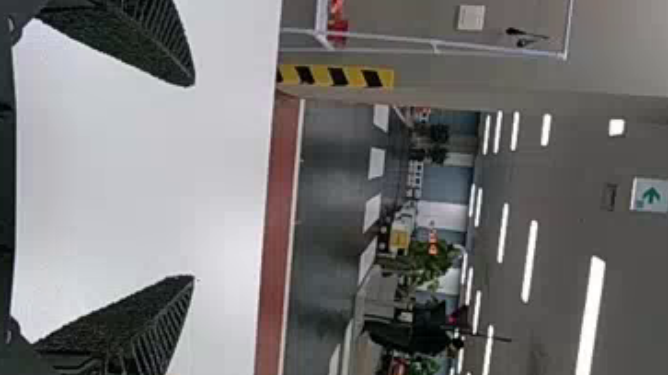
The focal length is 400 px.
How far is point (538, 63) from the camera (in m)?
1.949
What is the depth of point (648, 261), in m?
2.934
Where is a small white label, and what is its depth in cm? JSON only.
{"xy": [652, 190], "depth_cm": 269.1}
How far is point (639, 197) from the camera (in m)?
2.717
